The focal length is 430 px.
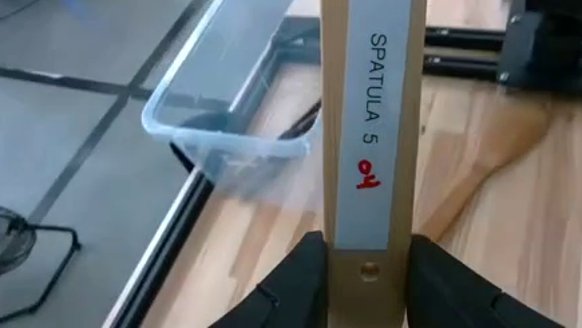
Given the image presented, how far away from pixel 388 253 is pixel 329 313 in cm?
2.0

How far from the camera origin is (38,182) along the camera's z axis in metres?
1.977

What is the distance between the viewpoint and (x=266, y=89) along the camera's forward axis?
0.620m

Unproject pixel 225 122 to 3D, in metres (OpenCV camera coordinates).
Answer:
(-0.083, -0.053, 0.570)

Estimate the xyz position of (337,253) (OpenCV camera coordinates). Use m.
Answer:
(0.010, 0.020, 0.094)

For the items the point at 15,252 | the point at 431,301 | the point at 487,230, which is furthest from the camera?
the point at 15,252

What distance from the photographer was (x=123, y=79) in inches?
89.13

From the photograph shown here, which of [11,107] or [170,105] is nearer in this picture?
[170,105]

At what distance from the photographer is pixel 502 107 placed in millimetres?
503

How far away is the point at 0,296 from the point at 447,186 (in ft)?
5.789

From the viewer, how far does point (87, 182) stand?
6.190ft

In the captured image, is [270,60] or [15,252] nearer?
[270,60]

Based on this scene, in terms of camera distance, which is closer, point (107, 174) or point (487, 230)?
point (487, 230)

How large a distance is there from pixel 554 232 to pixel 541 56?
20.8 centimetres

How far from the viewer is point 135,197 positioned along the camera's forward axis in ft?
5.772

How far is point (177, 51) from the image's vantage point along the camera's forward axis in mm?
2283

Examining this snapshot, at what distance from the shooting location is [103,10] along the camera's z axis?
2734 mm

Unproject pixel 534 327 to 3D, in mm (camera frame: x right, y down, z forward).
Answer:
(35, 24, 59)

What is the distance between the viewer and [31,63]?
258.1cm

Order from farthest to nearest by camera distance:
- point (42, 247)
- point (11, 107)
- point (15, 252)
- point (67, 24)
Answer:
point (67, 24) → point (11, 107) → point (42, 247) → point (15, 252)

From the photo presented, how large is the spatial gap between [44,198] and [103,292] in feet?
2.015

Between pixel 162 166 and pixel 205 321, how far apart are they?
144.5cm
